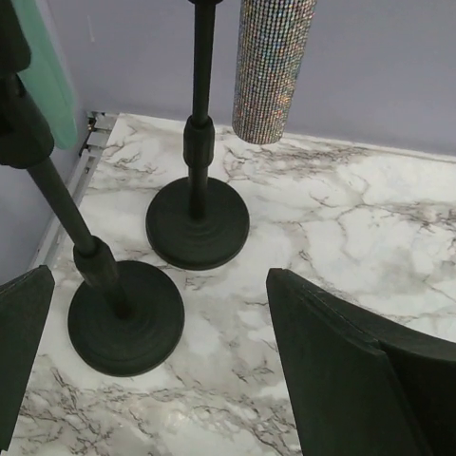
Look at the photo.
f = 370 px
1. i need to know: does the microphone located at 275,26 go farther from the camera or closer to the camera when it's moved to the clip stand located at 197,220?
farther
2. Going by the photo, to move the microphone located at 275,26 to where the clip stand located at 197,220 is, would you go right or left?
left
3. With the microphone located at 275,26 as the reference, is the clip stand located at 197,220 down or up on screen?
down
